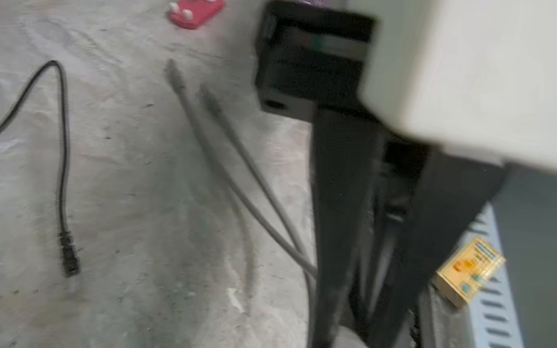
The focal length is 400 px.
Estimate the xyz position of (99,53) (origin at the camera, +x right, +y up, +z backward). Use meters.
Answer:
(-0.224, 0.139, -0.483)

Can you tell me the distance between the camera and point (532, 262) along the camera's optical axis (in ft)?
1.27

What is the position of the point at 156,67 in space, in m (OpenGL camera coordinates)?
(-0.150, 0.120, -0.482)

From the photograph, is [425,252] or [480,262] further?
[480,262]

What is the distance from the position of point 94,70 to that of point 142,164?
0.504 feet

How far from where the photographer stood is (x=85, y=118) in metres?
0.42

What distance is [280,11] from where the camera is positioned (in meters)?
0.12

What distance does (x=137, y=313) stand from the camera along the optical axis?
310 mm

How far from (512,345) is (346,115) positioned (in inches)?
12.23

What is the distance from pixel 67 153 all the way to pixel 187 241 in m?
0.16

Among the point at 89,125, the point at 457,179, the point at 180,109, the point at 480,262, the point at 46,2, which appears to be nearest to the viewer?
the point at 457,179

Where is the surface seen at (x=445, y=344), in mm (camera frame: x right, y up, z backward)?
(129, -125, -332)

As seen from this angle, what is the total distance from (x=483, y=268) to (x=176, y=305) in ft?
0.84

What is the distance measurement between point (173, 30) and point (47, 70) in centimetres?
16.4

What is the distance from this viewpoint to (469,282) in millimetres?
345

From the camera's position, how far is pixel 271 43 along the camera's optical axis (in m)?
0.12

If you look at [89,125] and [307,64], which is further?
[89,125]

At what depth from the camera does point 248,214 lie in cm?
37.7

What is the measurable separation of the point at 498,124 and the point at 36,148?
0.43 metres

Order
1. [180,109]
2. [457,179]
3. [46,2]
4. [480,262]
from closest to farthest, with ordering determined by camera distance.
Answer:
[457,179]
[480,262]
[180,109]
[46,2]

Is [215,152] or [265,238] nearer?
[265,238]

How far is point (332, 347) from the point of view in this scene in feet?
0.41

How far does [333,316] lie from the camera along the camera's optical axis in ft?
0.41
